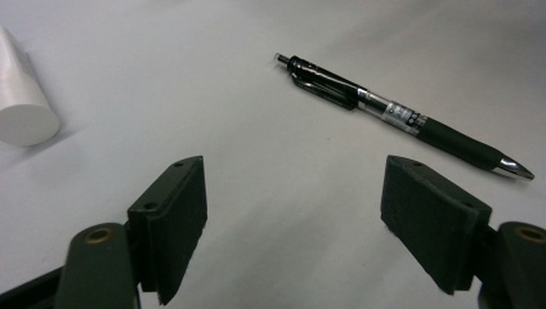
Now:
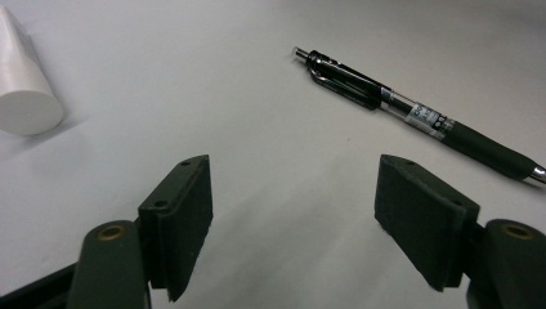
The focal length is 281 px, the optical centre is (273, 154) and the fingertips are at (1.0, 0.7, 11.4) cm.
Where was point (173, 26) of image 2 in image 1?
[162, 38]
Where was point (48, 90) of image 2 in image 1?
[45, 102]
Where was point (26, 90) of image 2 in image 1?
[24, 104]
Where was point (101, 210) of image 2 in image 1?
[95, 214]
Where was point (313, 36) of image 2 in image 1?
[294, 40]
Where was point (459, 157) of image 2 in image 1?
[433, 151]
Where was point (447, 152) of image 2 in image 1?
[421, 147]
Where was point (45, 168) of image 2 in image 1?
[43, 175]
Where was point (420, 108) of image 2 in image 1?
[394, 106]
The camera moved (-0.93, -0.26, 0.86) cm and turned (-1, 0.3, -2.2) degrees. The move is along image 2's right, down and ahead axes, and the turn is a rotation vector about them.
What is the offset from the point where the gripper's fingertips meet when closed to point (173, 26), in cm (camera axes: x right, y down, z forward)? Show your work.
Match in image 1: (162, 38)
Lens distortion: small
Without the rotation = (162, 38) rotated by (1, -0.3, 2.2) degrees = (164, 28)
Parallax in x = 164 − 173 = -9 px, too small to triangulate
Estimated depth ≈ 19.1 cm
Right of the camera = (x − centre x) × depth ÷ focal length = (173 − 273) × 19.1 ÷ 281 = -6.8 cm
Down from the camera = (y − centre y) × depth ÷ focal length = (26 − 154) × 19.1 ÷ 281 = -8.7 cm
Offset = (right, down, depth) − fingertips = (-6.8, -8.7, 19.1) − (1.0, 0.7, 11.4) = (-7.8, -9.4, 7.7) cm
Between the fingers? no
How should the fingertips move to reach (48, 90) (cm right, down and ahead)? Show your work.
Match in image 1: (45, 102)
Lens distortion: small
Without the rotation = (45, 102) rotated by (1, -0.3, 2.2) degrees = (44, 88)
Parallax in x = 44 − 48 = -4 px, too small to triangulate
Estimated depth ≈ 13.7 cm
Right of the camera ≈ -11.1 cm
Down from the camera ≈ -3.2 cm
Offset = (right, down, depth) − fingertips = (-11.1, -3.2, 13.7) − (1.0, 0.7, 11.4) = (-12.1, -3.9, 2.3) cm
Between the fingers? no
